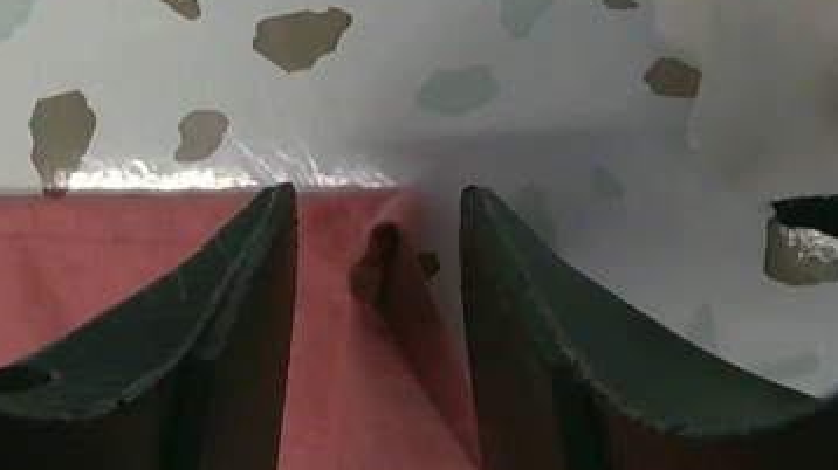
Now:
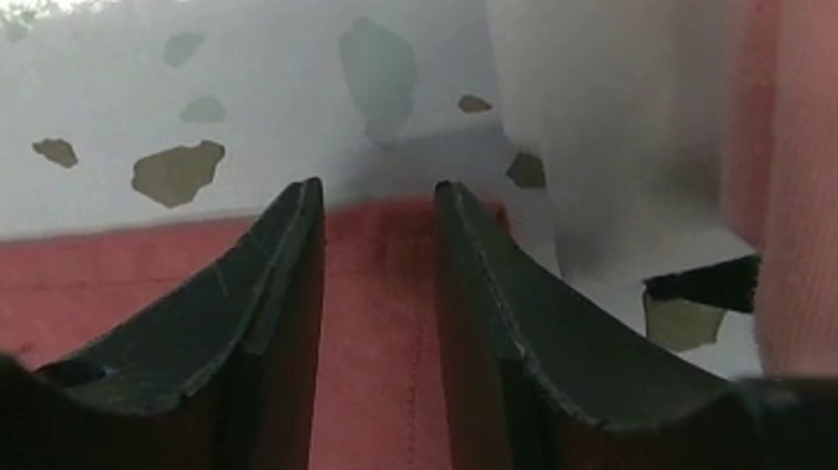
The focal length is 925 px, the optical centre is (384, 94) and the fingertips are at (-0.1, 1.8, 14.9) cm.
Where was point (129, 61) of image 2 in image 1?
out of view
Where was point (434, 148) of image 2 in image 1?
[570, 42]
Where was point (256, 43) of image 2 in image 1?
out of view
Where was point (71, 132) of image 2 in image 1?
out of view
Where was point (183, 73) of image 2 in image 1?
out of view
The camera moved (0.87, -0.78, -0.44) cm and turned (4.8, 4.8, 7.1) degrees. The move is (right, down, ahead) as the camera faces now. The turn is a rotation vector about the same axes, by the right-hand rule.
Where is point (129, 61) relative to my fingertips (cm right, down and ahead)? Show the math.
In image 1: out of view, so can't triangulate
Depth ≈ 16.3 cm
Right of the camera = (x - centre x) × depth / focal length = (129 - 384) × 16.3 / 925 = -4.5 cm
Down from the camera = (y - centre y) × depth / focal length = (61 - 94) × 16.3 / 925 = -0.6 cm
Offset = (right, down, depth) - fingertips = (-4.5, -0.6, 16.3) - (-0.1, 1.8, 14.9) = (-4.4, -2.4, 1.4) cm
Is that point where the fingertips would close? no
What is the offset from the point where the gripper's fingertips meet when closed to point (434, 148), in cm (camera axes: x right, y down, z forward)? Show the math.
In image 1: (570, 42)
Lens distortion: small
Without the rotation = (570, 42) rotated by (-4.8, -4.8, -7.1) degrees = (487, 102)
Disparity in x = 487 - 434 = 53 px
Pixels from centre = 487 - 384 = 103 px
Depth = (focal length × move right - pixels from centre × move ahead) / disparity = (925 × 0.87 - 103 × (-0.44)) / 53 = (804.75 - (-45.32)) / 53 = 850.07 / 53 = 16.0 cm
Right of the camera = (x - centre x) × depth / focal length = (434 - 384) × 16.0 / 925 = 0.9 cm
Down from the camera = (y - centre y) × depth / focal length = (148 - 94) × 16.0 / 925 = 0.9 cm
Offset = (right, down, depth) - fingertips = (0.9, 0.9, 16.0) - (-0.1, 1.8, 14.9) = (1.0, -0.9, 1.1) cm
Is that point where the fingertips would close? maybe
